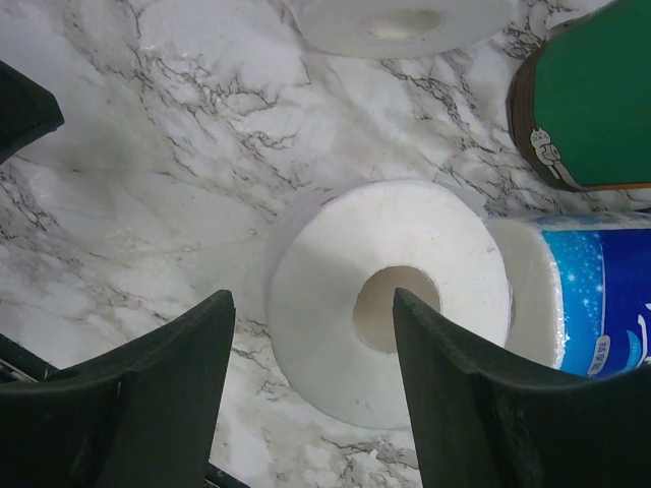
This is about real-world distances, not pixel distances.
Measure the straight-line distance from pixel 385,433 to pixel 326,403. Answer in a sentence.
The segment joining pixel 385,433 and pixel 326,403 has a length of 16.3 cm.
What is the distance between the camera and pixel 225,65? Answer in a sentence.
From the lens, pixel 225,65 is about 25.2 cm away.
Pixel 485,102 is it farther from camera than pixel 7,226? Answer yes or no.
Yes.
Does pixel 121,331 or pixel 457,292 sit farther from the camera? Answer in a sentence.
Of the pair pixel 121,331 and pixel 457,292, the one farther out is pixel 121,331.
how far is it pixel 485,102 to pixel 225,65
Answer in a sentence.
The straight-line distance between pixel 485,102 and pixel 225,65 is 18.1 cm.
